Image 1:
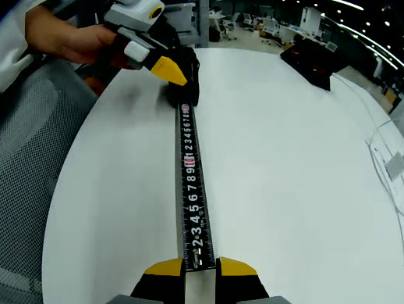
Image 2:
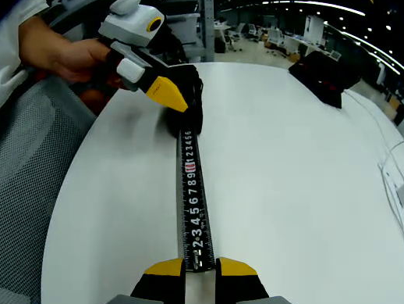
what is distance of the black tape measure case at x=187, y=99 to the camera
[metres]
0.208 meters
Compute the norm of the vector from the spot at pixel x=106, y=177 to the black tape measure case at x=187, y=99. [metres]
0.146 meters
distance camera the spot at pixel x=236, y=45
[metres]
3.659 meters
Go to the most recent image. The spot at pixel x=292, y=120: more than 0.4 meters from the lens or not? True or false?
false
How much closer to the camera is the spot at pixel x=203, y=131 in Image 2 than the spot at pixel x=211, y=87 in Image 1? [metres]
0.056 meters
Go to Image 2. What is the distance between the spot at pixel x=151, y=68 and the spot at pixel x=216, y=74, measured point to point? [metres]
0.256 meters
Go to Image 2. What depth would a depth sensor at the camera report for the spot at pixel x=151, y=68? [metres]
0.184 meters
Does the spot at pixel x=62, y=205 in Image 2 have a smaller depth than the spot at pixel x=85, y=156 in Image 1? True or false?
true
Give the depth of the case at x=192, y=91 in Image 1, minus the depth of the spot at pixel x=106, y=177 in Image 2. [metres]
0.048 meters
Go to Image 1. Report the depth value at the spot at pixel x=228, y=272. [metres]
0.075 meters
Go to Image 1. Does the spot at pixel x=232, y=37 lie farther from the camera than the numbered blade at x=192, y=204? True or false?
true
